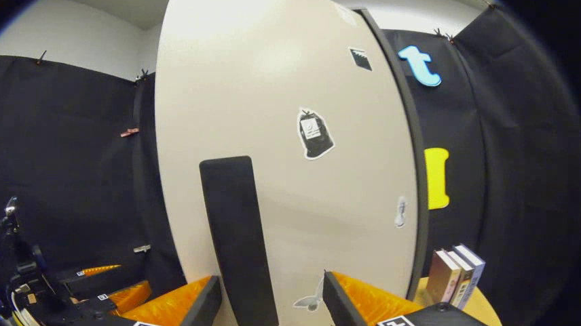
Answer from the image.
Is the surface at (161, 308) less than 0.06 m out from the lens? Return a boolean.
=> False
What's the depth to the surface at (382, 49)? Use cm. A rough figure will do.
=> Approximately 33 cm
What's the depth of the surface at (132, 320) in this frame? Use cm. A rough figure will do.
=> Approximately 5 cm
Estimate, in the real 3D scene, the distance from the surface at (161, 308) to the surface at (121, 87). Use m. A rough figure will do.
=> Approximately 1.37 m
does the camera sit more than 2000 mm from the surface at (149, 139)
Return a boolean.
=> False
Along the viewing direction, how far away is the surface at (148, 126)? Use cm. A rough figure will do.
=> Approximately 93 cm
